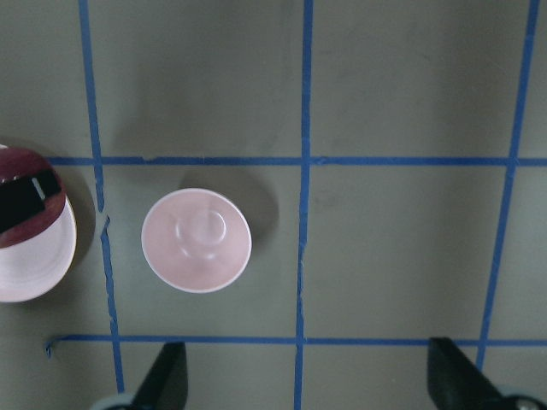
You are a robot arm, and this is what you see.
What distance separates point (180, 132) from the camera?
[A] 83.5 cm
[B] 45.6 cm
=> [B]
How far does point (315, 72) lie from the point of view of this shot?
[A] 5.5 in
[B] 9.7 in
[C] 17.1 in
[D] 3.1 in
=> [C]
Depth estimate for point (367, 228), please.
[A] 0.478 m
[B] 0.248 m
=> [A]
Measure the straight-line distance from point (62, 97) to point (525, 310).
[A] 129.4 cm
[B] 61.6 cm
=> [B]
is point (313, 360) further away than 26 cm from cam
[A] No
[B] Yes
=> [B]
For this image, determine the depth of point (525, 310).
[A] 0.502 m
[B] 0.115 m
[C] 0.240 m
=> [A]
